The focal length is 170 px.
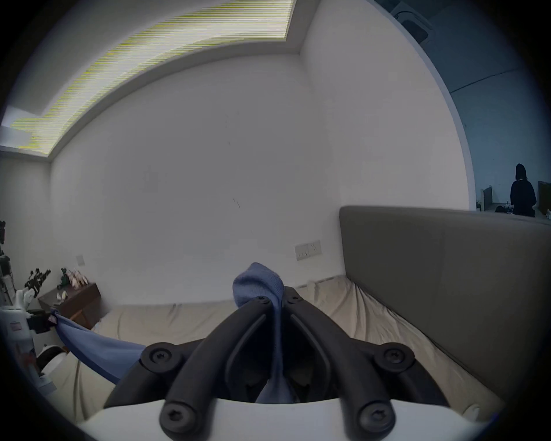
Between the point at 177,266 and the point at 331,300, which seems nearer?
the point at 331,300

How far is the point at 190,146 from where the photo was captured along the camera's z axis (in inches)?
35.83

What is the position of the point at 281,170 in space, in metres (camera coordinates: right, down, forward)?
(0.038, -0.301, 0.958)

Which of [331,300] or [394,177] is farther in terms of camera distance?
[331,300]

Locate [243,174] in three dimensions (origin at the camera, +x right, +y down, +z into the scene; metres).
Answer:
(-0.190, -0.276, 0.949)

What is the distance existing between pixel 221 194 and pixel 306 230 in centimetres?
55.6

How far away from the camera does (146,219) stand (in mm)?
932

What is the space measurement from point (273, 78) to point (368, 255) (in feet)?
4.204

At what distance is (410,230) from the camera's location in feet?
1.476

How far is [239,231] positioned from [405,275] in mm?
888

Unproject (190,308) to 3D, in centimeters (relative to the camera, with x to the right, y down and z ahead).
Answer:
(-59.6, 61.3, 94.9)

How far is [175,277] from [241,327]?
1.205 m

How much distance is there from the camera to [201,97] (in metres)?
0.872

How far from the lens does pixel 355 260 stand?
90.9 cm

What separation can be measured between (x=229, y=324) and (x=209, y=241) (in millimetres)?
997

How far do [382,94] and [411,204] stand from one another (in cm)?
45.7

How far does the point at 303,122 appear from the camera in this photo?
92.9 cm

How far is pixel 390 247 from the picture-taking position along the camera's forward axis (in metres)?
0.575

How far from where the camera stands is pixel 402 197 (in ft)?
1.754

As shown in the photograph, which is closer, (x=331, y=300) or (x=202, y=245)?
(x=331, y=300)

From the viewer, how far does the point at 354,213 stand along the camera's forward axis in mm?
843
